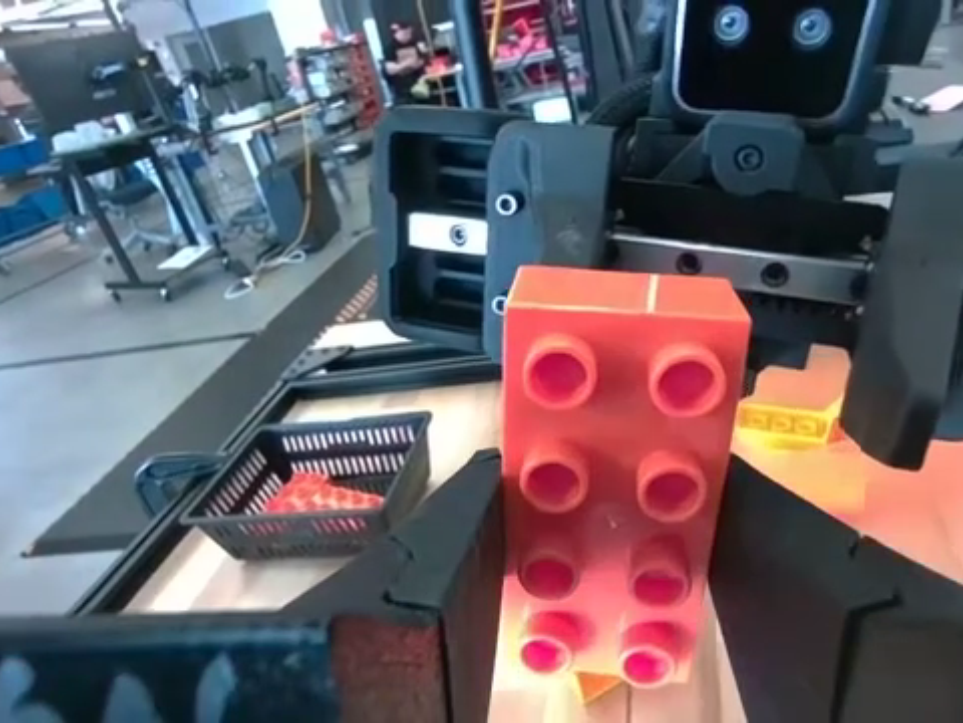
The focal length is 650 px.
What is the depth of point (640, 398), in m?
0.084
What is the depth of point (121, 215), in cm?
450.9
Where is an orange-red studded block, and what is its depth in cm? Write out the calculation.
Location: (620, 442)
Endpoints: (504, 475), (722, 490)
Size in the image = sqrt((722 - 504)^2 + (490 - 475)^2) = 219 px
True size: about 3.1 cm
Depth = focal length * true size / size in the image = 650 * 3.1 / 219 = 9.2 cm
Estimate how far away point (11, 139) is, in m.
4.734
